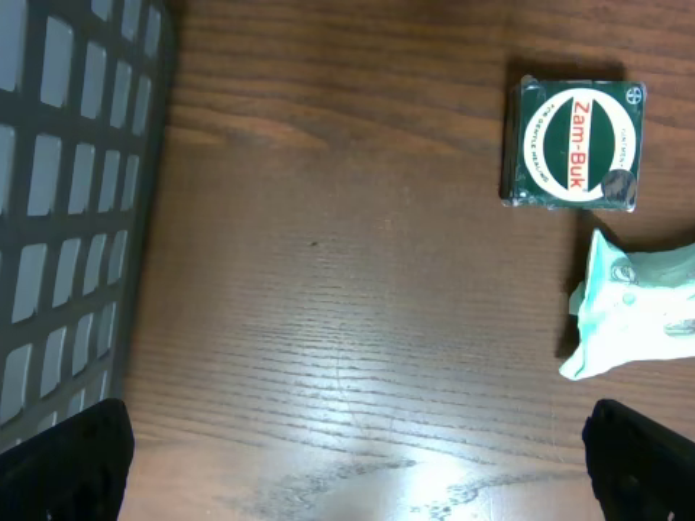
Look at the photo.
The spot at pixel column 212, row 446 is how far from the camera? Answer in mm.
It's roughly 288 millimetres from the lens.
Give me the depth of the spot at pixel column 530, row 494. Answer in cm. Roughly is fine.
The spot at pixel column 530, row 494 sits about 28 centimetres away.
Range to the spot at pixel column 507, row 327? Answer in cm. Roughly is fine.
27 centimetres, roughly.
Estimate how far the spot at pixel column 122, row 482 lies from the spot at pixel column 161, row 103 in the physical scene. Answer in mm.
The distance is about 223 millimetres.
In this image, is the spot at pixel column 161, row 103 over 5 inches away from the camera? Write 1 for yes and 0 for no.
1
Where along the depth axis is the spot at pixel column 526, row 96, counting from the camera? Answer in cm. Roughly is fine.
23 centimetres.
